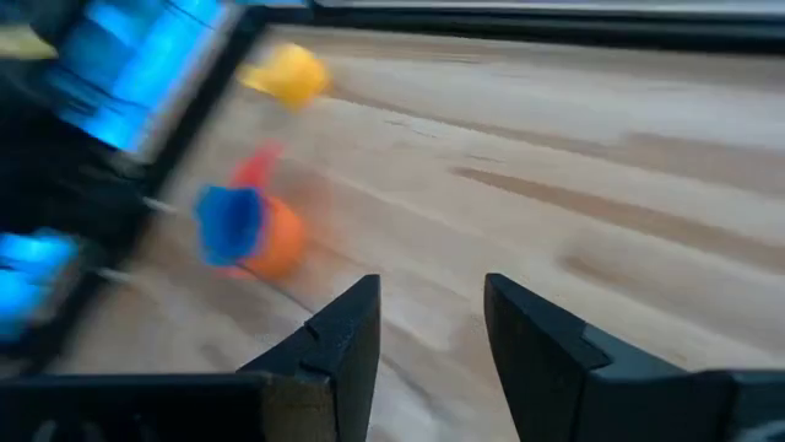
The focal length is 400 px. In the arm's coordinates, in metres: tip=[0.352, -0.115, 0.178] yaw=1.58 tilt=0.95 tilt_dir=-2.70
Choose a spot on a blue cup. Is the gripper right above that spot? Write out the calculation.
Blue cup: at (229, 224)
Going straight down, the gripper lands at: (566, 364)
Error right in the image ≈ -0.266 m
Error up in the image ≈ 0.134 m
Image right, in the arm's axes = (cos(yaw), sin(yaw)) = (cos(1.58), sin(1.58)) = (-0.009, 1.000)
Image up, in the arm's axes = (-sin(yaw), cos(yaw)) = (-1.000, -0.009)
Move = error right × image right + error up × image up = -0.266 × (-0.009, 1.000) + 0.134 × (-1.000, -0.009) = (-0.132, -0.267) m
New position = tip + move = (0.352, -0.115) + (-0.132, -0.267) = (0.220, -0.382) m
Length of the move = √((-0.132)² + (-0.267)²) = 0.298 m
Lined up (within 0.02 m)? 0.298 ≥ 0.02, so no
